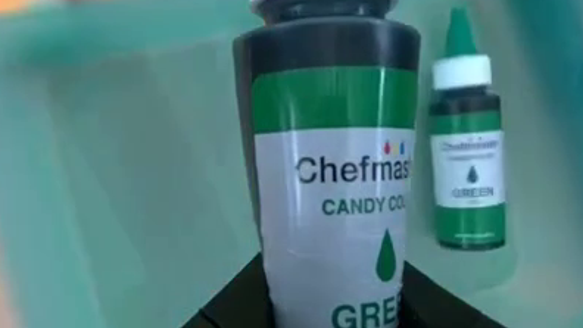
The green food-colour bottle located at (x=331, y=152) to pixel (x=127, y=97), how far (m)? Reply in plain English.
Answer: approx 0.189 metres
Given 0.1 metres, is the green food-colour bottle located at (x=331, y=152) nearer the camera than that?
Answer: Yes.
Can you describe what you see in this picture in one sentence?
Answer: A large Chefmaster bottle of green candy colour is close to the camera between dark gripper fingers, with a smaller Chefmaster green bottle behind it in a pale teal container.
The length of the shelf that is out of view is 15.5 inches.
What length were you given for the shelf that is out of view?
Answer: The shelf is 15.5 inches long.
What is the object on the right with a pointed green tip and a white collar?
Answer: A small bottle of green colouring
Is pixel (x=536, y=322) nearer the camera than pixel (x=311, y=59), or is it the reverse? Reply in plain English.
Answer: That's pixel (x=311, y=59).
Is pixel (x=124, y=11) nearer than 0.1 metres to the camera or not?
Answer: No.
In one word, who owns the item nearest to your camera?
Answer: Unknown
